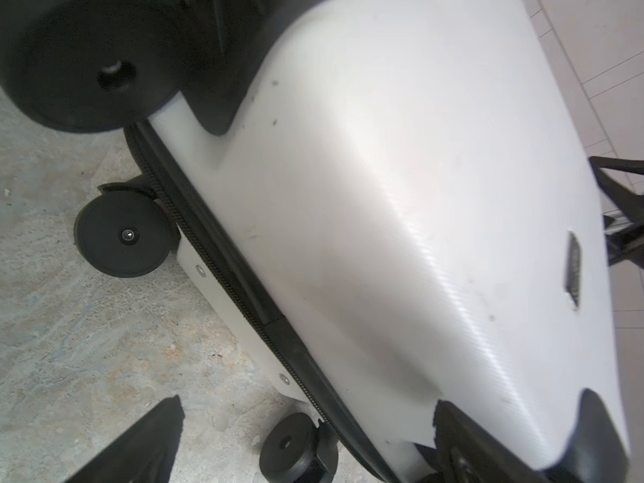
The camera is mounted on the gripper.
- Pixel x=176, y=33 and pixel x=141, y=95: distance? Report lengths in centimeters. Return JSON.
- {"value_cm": 2.1}
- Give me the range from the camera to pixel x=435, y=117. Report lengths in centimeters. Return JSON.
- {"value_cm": 9.9}
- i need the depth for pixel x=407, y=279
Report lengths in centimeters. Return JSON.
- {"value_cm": 8.4}
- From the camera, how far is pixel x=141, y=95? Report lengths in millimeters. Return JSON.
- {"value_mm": 82}
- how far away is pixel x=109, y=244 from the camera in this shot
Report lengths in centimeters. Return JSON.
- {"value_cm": 17.8}
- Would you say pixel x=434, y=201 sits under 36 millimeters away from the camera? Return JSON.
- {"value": false}
